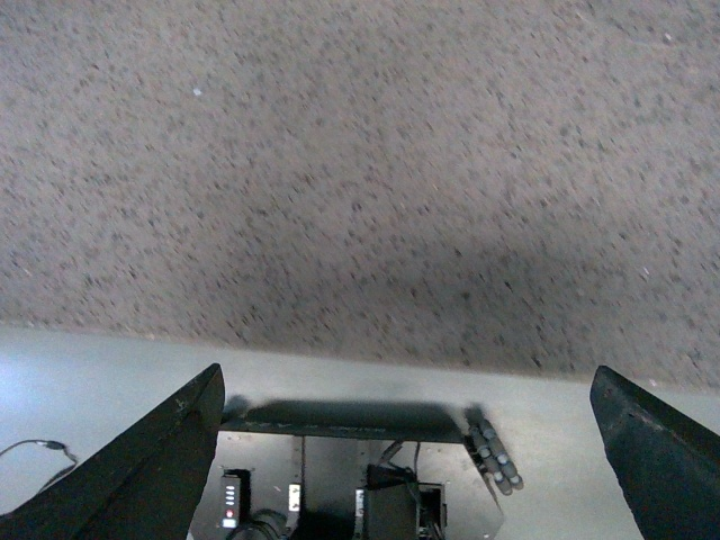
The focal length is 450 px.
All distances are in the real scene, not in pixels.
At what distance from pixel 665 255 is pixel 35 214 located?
0.284 metres

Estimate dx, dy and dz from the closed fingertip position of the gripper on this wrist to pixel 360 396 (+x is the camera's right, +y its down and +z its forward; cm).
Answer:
(-0.8, 3.1, 9.6)

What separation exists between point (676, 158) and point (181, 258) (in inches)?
8.39

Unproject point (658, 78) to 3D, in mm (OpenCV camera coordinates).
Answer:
(121, -80, 180)

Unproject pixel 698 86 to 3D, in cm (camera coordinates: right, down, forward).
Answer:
(13.5, -7.6, 17.7)

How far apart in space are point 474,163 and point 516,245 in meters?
0.039

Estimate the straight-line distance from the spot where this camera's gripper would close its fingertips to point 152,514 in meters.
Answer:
0.053

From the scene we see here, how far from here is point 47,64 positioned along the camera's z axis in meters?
0.225

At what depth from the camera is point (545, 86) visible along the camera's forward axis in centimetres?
18.6

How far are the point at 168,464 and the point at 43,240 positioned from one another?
7.59 inches

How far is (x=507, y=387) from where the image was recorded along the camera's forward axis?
7.18 inches

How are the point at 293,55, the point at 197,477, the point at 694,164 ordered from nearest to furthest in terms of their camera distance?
the point at 197,477 → the point at 694,164 → the point at 293,55

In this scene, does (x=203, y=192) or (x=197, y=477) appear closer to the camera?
(x=197, y=477)

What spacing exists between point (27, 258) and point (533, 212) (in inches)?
9.32

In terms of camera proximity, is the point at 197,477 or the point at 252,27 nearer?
the point at 197,477

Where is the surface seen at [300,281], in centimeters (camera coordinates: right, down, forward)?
(-2.6, 0.3, 19.5)

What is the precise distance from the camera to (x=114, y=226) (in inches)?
8.32

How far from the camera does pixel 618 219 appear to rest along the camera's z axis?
0.583 feet

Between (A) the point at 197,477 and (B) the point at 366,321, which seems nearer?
(A) the point at 197,477

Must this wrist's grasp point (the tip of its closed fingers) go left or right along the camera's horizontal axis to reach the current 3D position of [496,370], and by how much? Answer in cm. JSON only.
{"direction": "right", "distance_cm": 4.7}

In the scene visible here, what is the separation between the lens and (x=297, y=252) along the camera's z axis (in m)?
0.197

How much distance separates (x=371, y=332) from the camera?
0.189m

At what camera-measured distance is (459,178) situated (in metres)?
0.189

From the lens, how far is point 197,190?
0.206 m

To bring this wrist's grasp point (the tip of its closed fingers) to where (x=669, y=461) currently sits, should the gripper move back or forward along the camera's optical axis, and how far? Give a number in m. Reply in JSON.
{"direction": "back", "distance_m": 0.023}

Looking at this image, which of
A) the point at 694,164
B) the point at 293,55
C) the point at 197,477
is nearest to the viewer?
the point at 197,477

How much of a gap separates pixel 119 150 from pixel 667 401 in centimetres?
26.2
